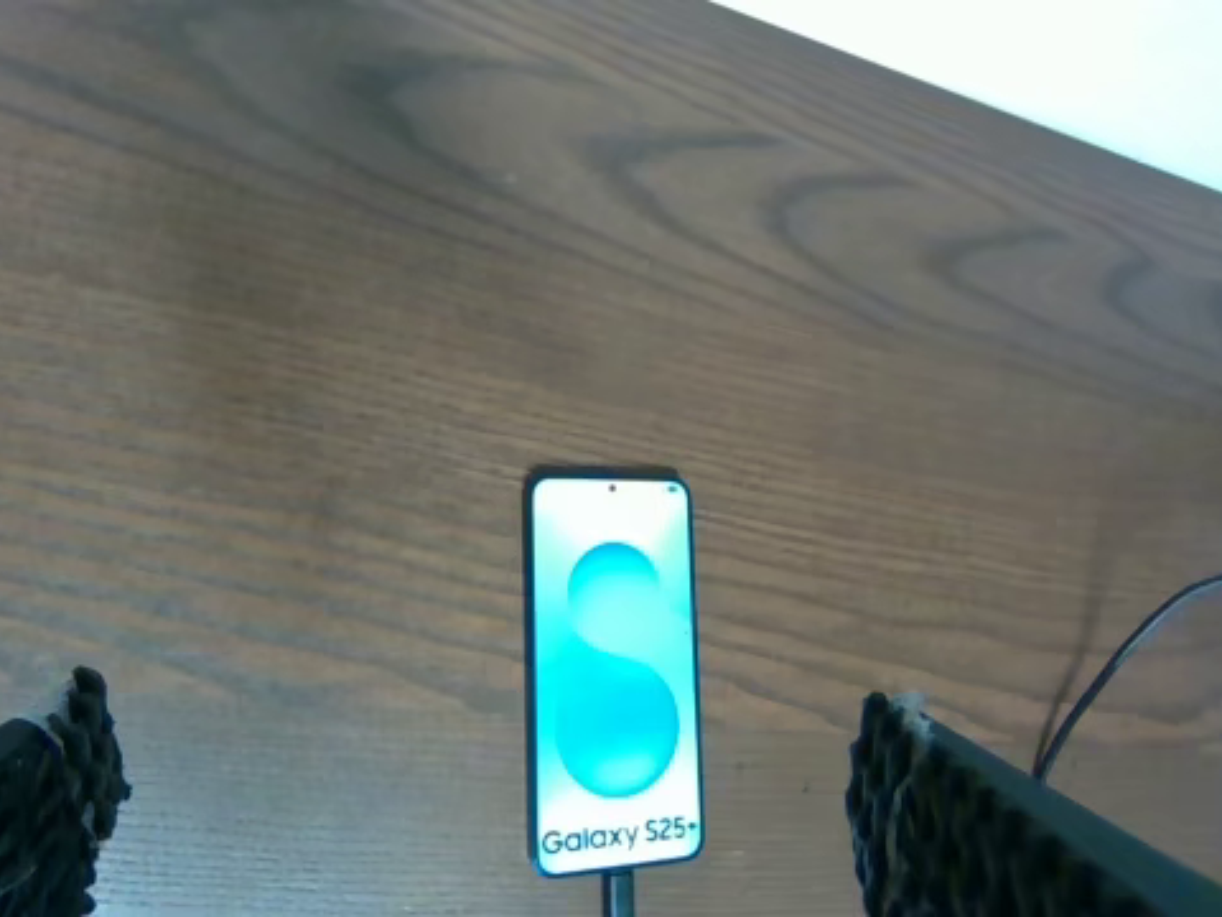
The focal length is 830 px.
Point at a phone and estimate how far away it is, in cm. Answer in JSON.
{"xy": [614, 686], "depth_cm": 33.5}
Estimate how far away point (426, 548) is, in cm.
32.6
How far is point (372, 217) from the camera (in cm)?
33.8
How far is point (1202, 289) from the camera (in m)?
0.514
